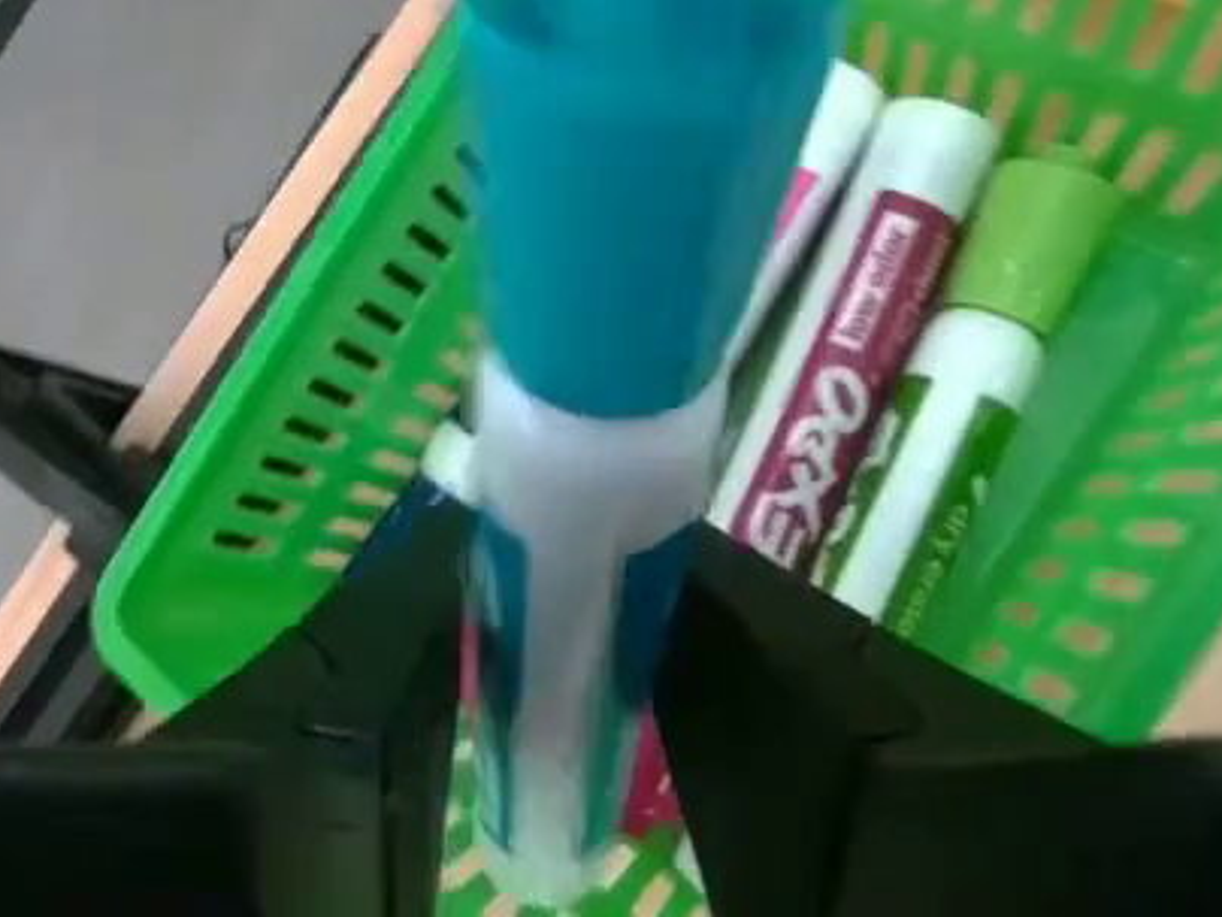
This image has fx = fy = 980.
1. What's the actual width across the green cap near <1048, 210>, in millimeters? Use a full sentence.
Measured across, the green cap near <1048, 210> comes to 16 millimeters.
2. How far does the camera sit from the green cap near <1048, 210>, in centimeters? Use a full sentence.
The green cap near <1048, 210> appears at a camera distance of 13.8 centimeters.
